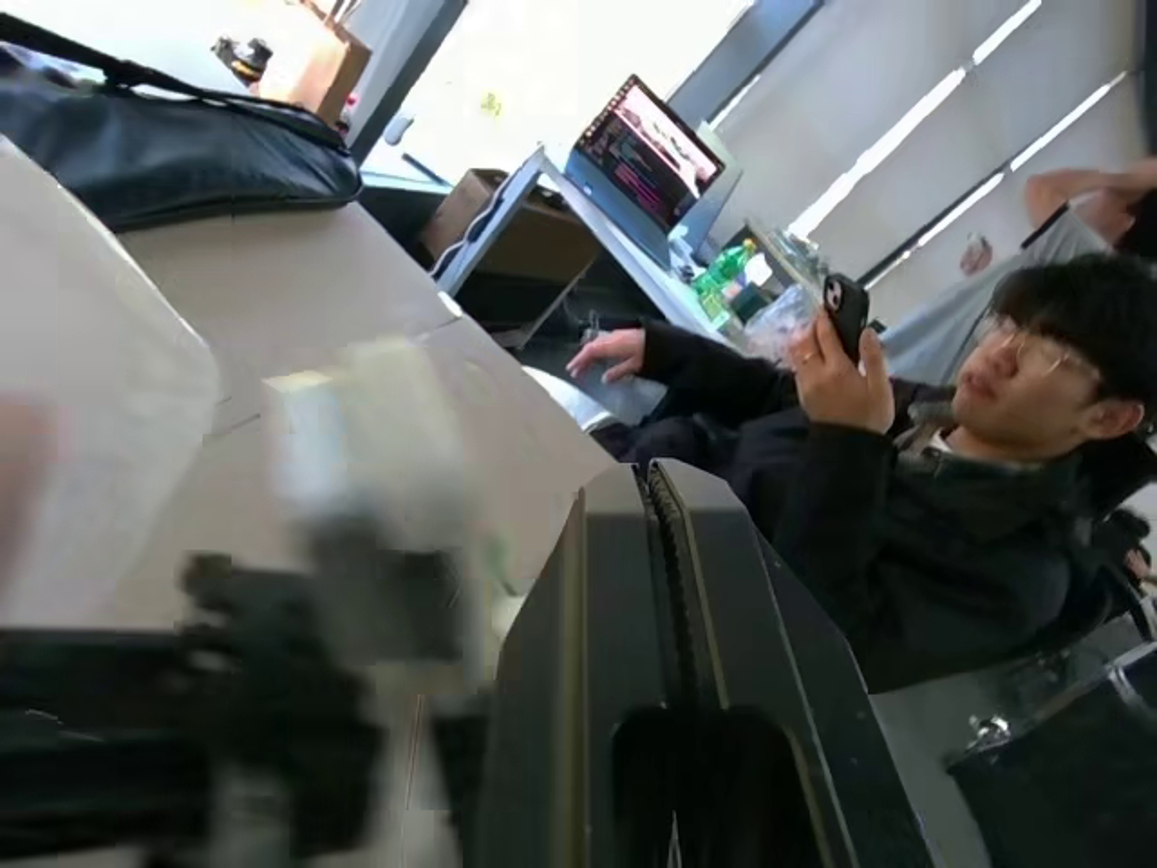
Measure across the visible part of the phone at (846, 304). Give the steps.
Real span ≈ 7.4 cm
Edges: (846, 277), (846, 355)
Span in pixels = 355 - 277 = 78 px
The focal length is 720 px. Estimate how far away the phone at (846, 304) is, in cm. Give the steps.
Depth = focal length · real span / span in pixels = 720 · 7.4 / 78 = 68.3 cm
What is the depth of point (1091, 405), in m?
0.755
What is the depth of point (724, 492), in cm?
8.3
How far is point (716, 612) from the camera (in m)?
0.064
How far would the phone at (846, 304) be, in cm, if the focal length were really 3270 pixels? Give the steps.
Depth = focal length · real span / span in pixels = 3270 · 7.4 / 78 = 310.2 cm
